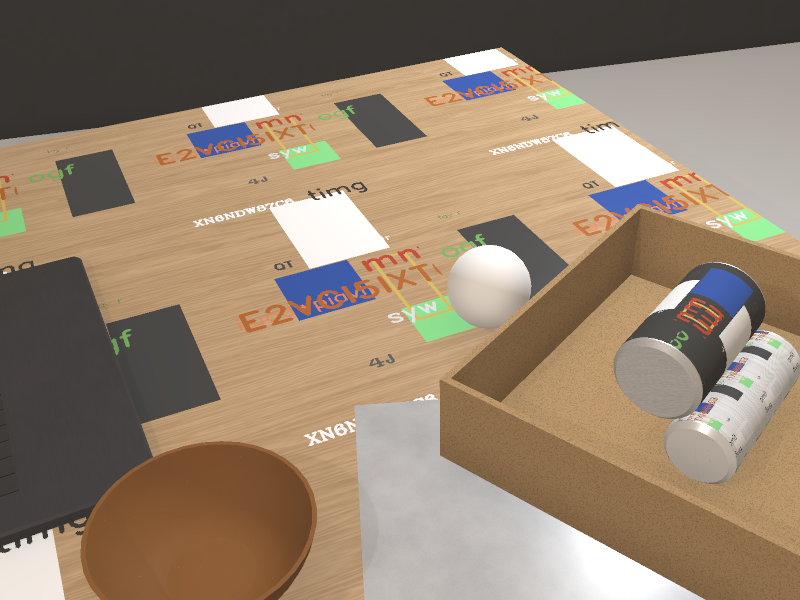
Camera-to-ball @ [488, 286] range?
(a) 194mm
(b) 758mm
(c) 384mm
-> (b) 758mm
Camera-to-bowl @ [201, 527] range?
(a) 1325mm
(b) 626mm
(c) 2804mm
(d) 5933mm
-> (b) 626mm
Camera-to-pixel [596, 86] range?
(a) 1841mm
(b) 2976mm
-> (b) 2976mm
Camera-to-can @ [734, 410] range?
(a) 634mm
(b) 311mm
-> (a) 634mm
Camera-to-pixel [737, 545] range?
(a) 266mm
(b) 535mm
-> (b) 535mm
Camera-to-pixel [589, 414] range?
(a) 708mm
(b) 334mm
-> (a) 708mm
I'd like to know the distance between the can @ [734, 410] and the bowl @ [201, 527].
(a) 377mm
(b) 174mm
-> (a) 377mm
